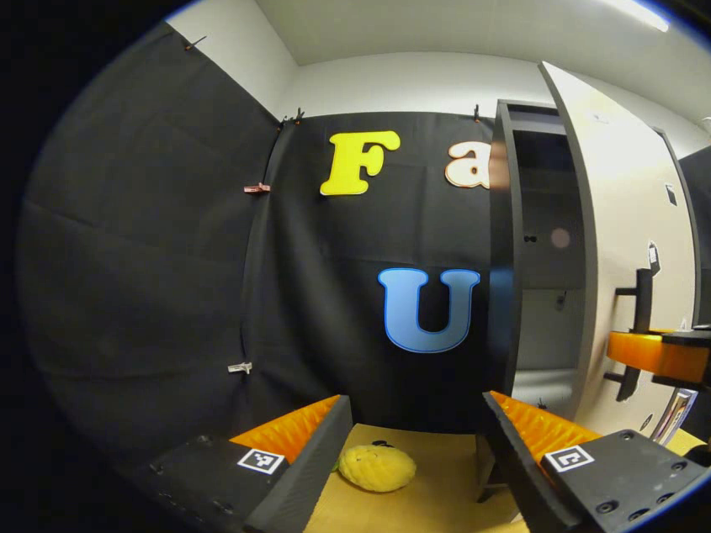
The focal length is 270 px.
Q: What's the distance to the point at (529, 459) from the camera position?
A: 0.057m
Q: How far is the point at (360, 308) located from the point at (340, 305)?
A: 0.071m
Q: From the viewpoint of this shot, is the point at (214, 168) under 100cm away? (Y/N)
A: Y
